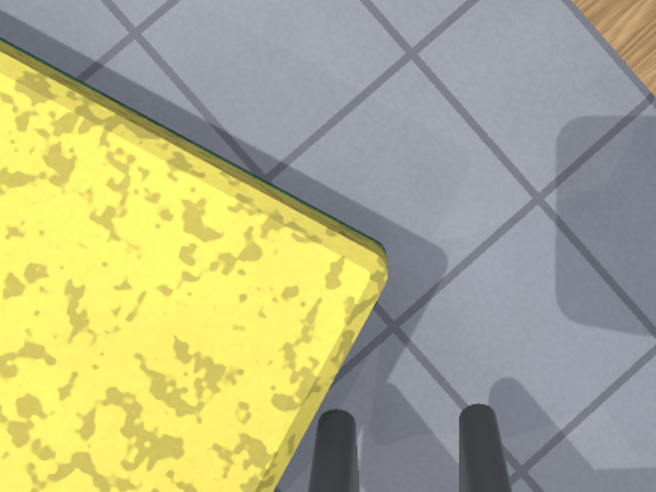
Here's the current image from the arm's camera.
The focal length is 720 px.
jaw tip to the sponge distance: 52 mm
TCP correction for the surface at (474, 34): Right: 11 mm, up: 52 mm
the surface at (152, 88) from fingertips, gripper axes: Left: 38 mm, up: 44 mm, forward: 31 mm
